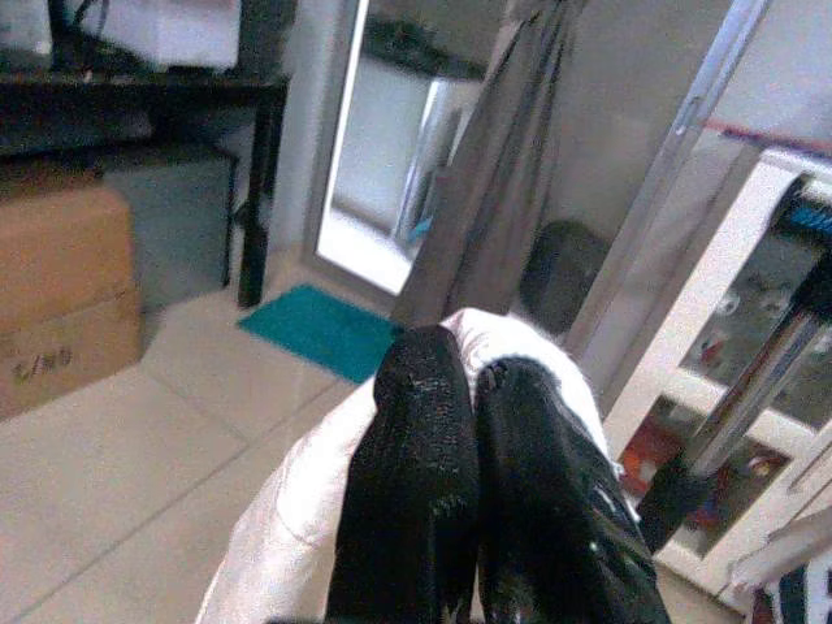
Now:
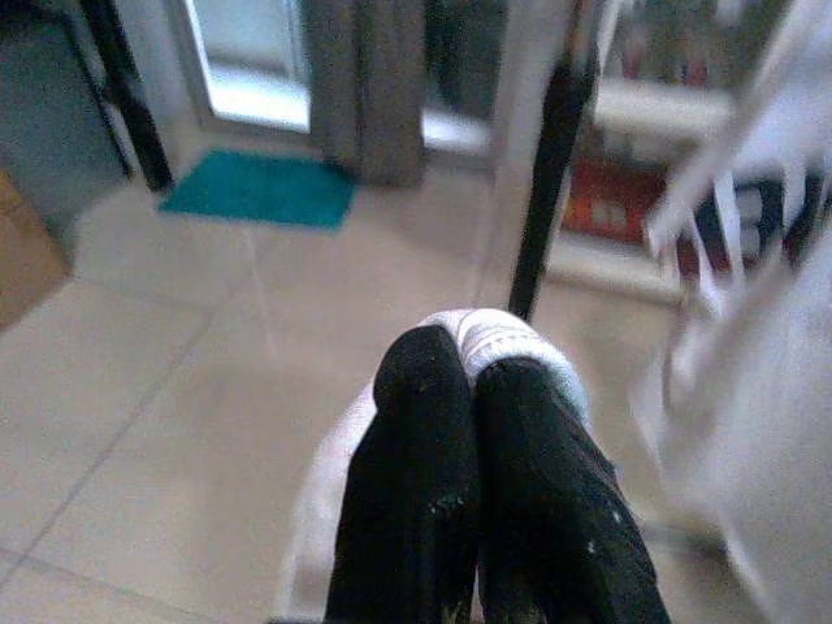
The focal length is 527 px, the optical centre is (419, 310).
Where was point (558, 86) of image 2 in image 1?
[664, 473]
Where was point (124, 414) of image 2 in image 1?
[127, 521]
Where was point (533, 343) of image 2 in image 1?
on the gripper
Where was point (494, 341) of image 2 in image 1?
on the gripper
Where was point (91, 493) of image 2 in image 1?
[59, 602]
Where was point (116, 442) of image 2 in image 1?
[107, 551]
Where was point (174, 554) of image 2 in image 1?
out of view
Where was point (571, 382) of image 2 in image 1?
on the gripper
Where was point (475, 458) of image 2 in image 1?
on the gripper
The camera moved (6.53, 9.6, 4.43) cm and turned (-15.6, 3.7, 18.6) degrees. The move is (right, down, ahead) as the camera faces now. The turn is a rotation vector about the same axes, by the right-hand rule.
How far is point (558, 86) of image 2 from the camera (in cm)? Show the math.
In image 1: (664, 473)
Lens distortion: small
With the camera's turn undone = (664, 473) rotated by (15.6, -3.7, -18.6) degrees = (633, 249)
Shift in y = 249 - 86 = 163 px
Pixels from centre = 249 - 310 = -61 px
Depth = (focal length * move down - pixels from centre * move ahead) / shift = (527 * 9.6 - (-61) * 4.43) / 163 = (5059.2 - (-270.23)) / 163 = 5329.43 / 163 = 32.7 cm
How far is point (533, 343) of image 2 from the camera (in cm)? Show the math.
In image 1: it moves with the camera, so can't triangulate
Estimated depth ≈ 8.3 cm
